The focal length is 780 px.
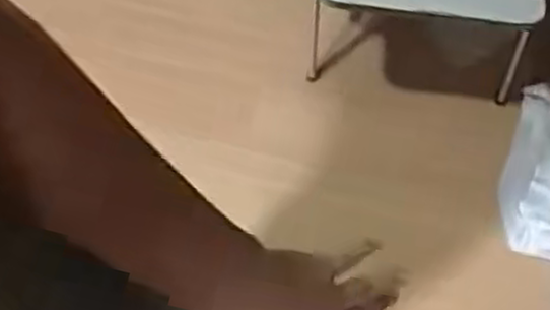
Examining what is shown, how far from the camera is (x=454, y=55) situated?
1.651m

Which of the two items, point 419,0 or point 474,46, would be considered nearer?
point 419,0

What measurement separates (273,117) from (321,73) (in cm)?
14.6

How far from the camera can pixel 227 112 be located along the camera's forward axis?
66.08 inches

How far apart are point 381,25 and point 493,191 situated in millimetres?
439

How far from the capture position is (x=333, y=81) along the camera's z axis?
1.698 meters

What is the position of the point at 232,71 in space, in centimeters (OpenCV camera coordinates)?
(-8.7, -17.9, 168.4)

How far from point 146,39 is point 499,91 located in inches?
30.93

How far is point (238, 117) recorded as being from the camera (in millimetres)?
1674

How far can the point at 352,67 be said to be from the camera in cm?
170.6

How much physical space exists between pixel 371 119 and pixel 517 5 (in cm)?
52.6

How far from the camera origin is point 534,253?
1.516 m

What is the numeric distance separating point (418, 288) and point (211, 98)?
583 mm

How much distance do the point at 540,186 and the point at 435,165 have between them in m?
0.228

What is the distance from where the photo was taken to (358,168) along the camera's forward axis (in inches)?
65.77

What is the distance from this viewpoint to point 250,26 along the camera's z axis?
67.80 inches

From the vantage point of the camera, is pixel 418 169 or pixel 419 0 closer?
pixel 419 0

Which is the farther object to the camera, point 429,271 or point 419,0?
point 429,271

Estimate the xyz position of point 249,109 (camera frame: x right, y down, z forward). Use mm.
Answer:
(-52, -98, 1671)

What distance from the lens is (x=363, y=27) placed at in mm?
1701

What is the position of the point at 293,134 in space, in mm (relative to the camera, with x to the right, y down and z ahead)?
(42, -44, 1670)
